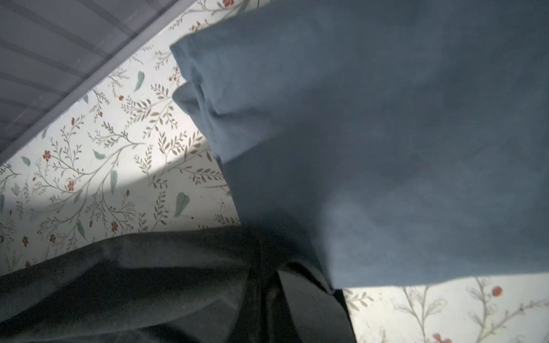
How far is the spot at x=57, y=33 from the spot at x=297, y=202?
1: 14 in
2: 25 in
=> 1
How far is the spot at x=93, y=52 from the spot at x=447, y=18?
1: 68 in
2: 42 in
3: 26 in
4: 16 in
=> 4
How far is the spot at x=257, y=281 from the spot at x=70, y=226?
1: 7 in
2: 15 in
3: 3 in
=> 2
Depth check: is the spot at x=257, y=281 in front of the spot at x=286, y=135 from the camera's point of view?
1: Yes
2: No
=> 1
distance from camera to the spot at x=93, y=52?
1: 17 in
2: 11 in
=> 2
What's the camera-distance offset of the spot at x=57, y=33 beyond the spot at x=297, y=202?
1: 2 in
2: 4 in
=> 2
